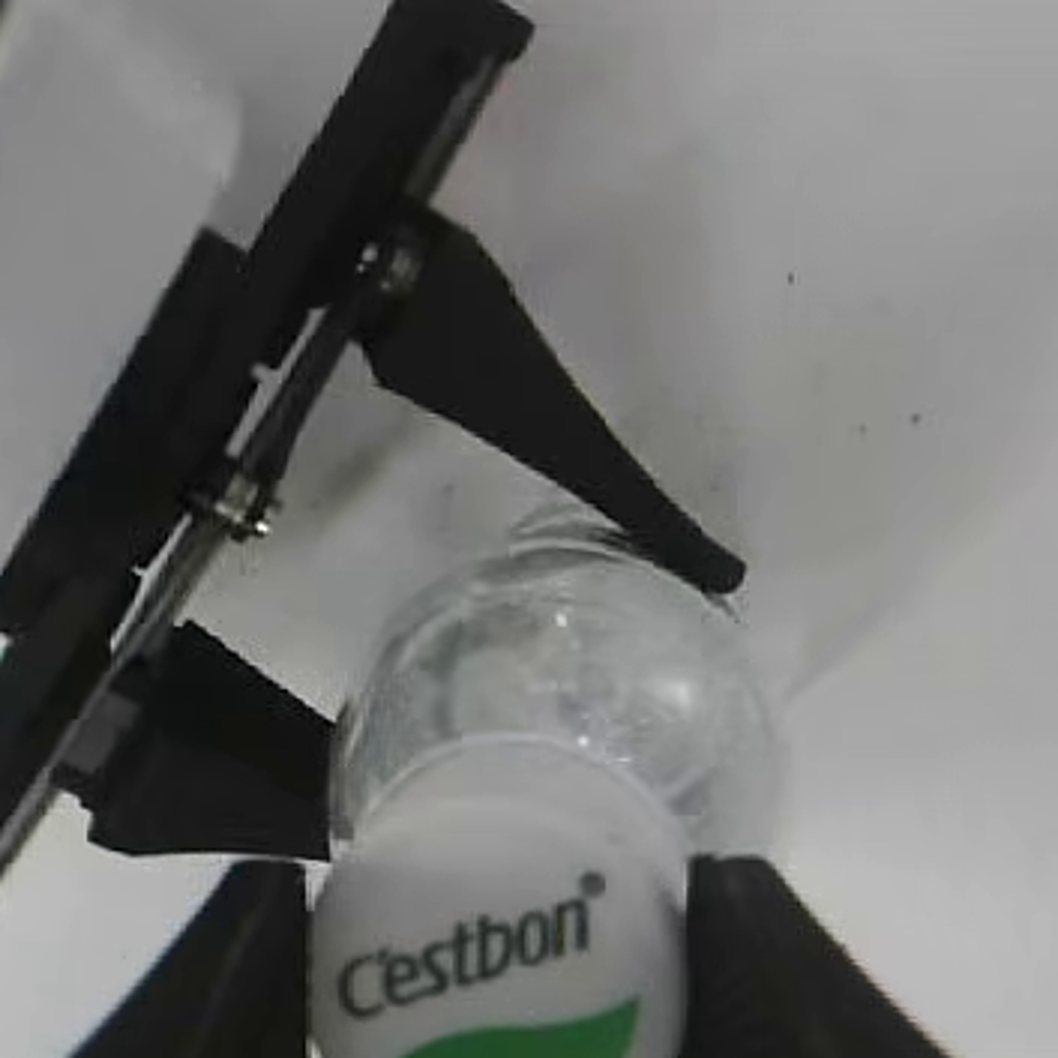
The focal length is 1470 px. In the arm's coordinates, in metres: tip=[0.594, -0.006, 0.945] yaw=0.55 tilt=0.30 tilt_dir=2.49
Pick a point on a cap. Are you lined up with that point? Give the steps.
Cap: pixel (496, 999)
Where the gripper would land: (502, 972)
Gap right in the picture ~ 0.001 m
Gap up in the picture ~ 0.001 m
Picture right, in the arm's axes = (cos(yaw), sin(yaw)) = (cos(0.55), sin(0.55)) = (0.853, 0.523)
Picture up, in the arm's axes = (-sin(yaw), cos(yaw)) = (-0.523, 0.853)
Move = gap right * picture right + gap up * picture up = 0.001 * (0.853, 0.523) + 0.001 * (-0.523, 0.853) = (0.000, 0.001) m
Target = tip + move = (0.594, -0.006) + (0.000, 0.001) = (0.594, -0.005) m
Distance to move = sqrt(0.000**2 + 0.001**2) = 0.001 m
Lined up (within 0.02 m)? 0.001 < 0.02, so yes
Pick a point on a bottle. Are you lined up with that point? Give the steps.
Bottle: pixel (585, 675)
Where the gripper would land: (502, 972)
Gap right in the picture ~ 0.006 m
Gap up in the picture ~ 0.020 m
Picture right, in the arm's axes = (cos(yaw), sin(yaw)) = (cos(0.55), sin(0.55)) = (0.853, 0.523)
Picture up, in the arm's axes = (-sin(yaw), cos(yaw)) = (-0.523, 0.853)
Move = gap right * picture right + gap up * picture up = 0.006 * (0.853, 0.523) + 0.020 * (-0.523, 0.853) = (-0.005, 0.020) m
Target = tip + move = (0.594, -0.006) + (-0.005, 0.020) = (0.589, 0.014) m
Distance to move = sqrt((-0.005)**2 + 0.020**2) = 0.021 m
Lined up (within 0.02 m)? 0.021 >= 0.02, so no
